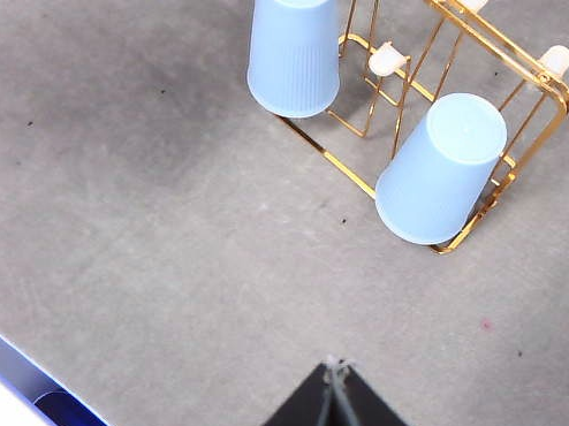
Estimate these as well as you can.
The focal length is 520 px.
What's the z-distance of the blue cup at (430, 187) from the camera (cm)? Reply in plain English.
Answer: 37.4 cm, roughly.
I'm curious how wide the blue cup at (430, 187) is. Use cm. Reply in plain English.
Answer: It's about 6.8 cm across.
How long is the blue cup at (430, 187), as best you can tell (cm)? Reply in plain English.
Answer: I'd put the blue cup at (430, 187) at 12.5 cm.
